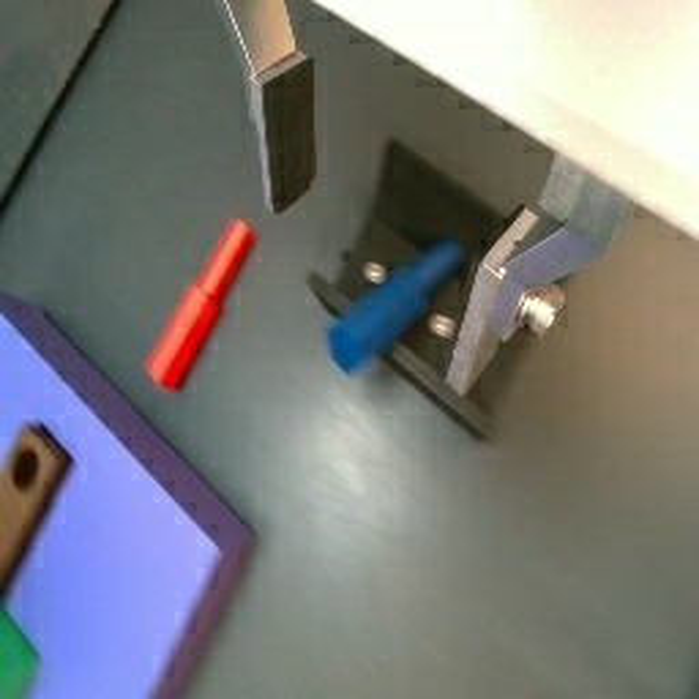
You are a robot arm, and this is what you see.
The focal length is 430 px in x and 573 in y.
range to the spot at column 593, row 610 (centimeters): 23.9
the spot at column 173, row 501 range from camera (centimeters): 23.8
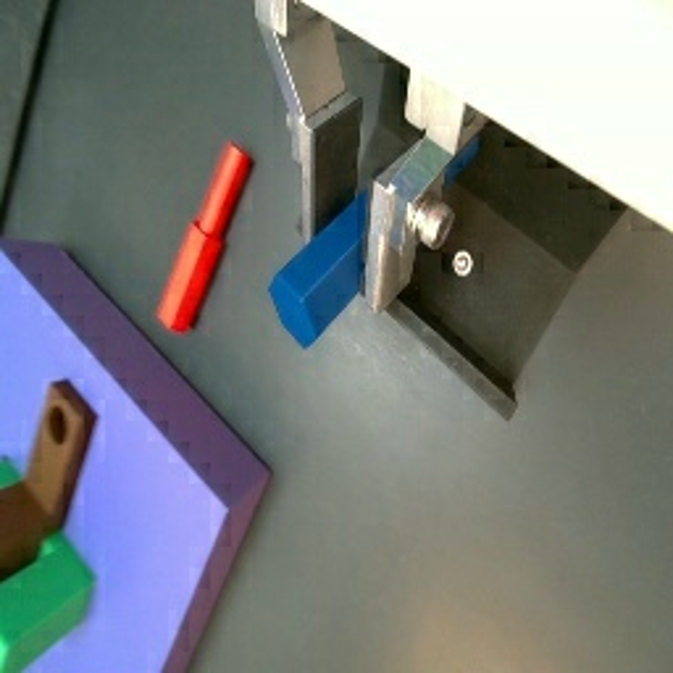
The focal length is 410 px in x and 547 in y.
range to the spot at column 466, row 545 (centimeters): 23.4
the spot at column 143, row 169 range from camera (centimeters): 30.1
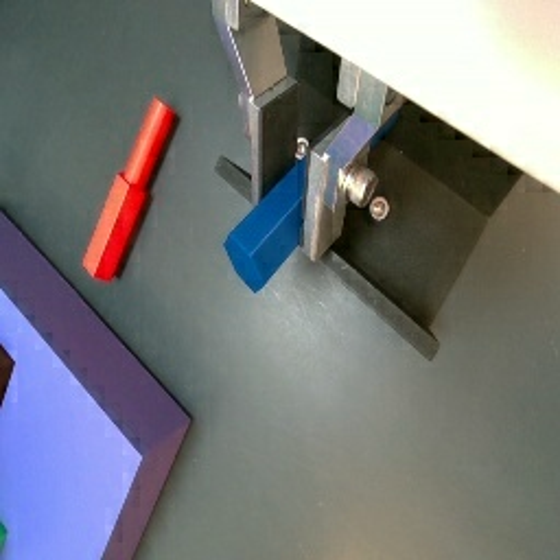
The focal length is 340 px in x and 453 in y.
range to the spot at column 193, row 302 (centimeters): 23.2
the spot at column 101, row 502 range from camera (centimeters): 19.2
